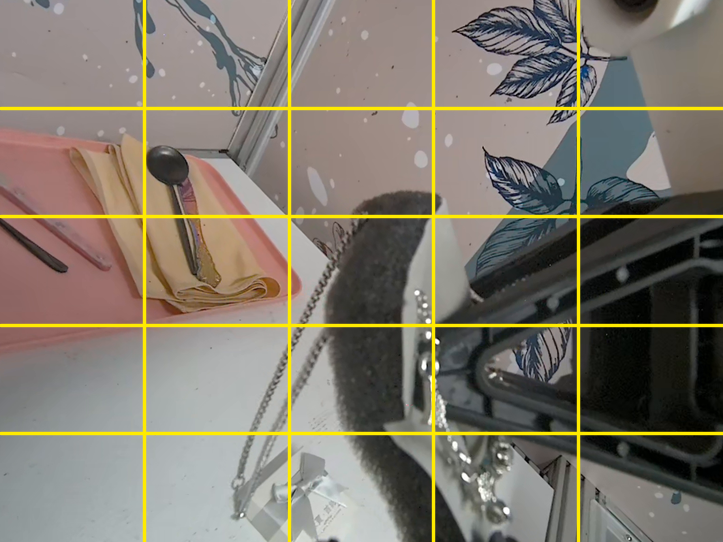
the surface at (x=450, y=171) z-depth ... 69.0 cm.
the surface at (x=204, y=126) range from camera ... 77.8 cm.
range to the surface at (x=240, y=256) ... 59.7 cm.
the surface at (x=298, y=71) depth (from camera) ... 78.9 cm.
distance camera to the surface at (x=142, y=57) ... 63.0 cm.
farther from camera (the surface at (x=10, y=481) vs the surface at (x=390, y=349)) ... The surface at (x=10, y=481).
